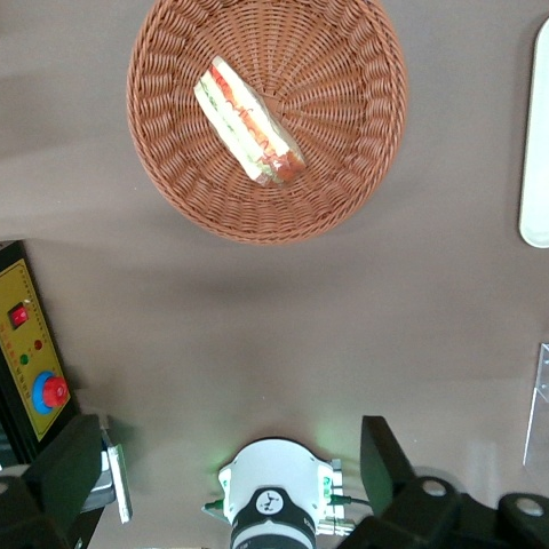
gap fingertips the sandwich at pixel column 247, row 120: 33.8 cm.
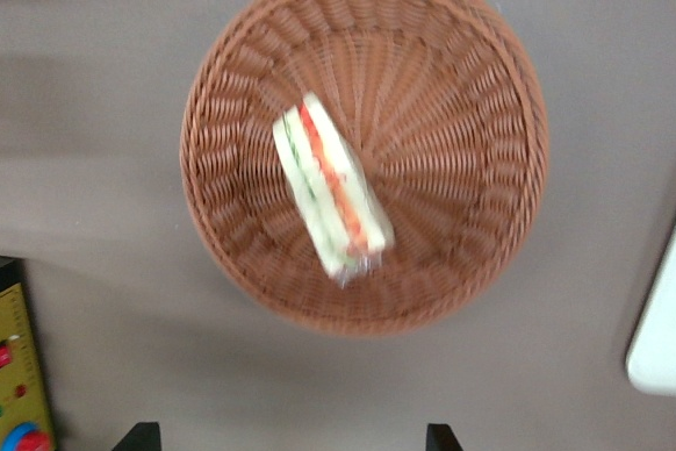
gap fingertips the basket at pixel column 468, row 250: 28.9 cm.
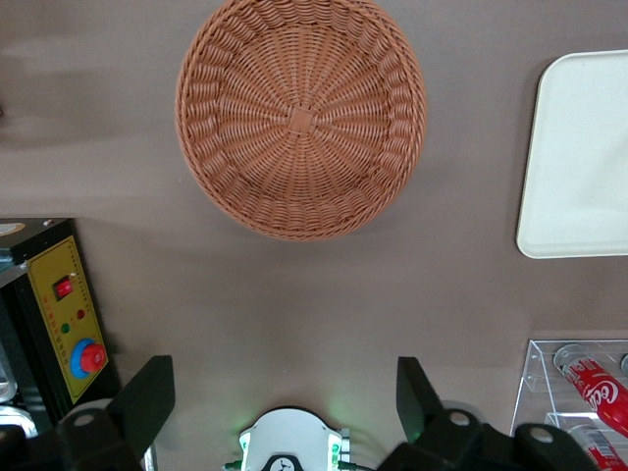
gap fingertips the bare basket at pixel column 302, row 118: 37.8 cm.
